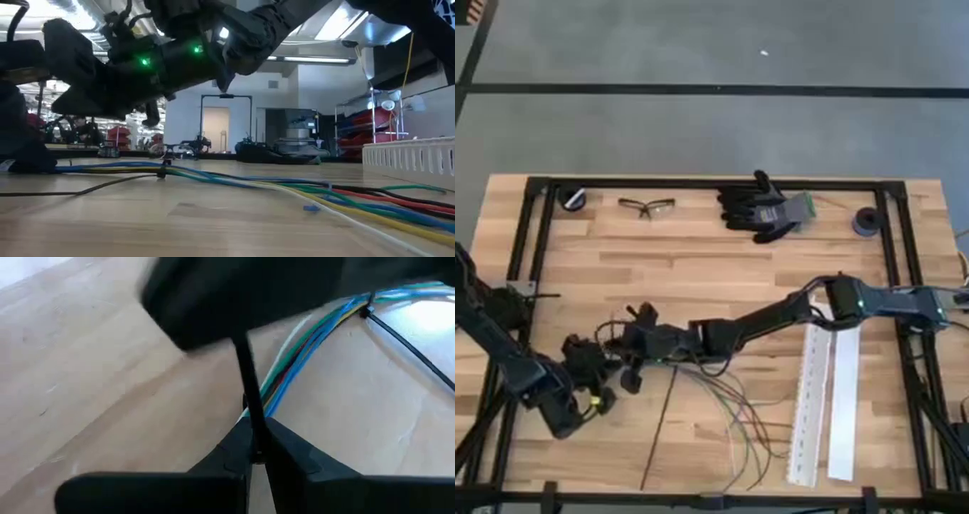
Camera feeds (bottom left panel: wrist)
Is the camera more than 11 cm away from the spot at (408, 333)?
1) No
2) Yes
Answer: 2) Yes
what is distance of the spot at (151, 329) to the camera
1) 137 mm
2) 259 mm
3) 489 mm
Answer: 1) 137 mm
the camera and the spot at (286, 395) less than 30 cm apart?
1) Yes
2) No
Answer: 1) Yes
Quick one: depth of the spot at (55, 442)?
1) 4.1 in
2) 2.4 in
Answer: 1) 4.1 in
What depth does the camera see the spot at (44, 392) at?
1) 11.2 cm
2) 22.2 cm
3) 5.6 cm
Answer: 1) 11.2 cm
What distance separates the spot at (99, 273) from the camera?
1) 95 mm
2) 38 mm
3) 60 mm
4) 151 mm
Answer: 4) 151 mm
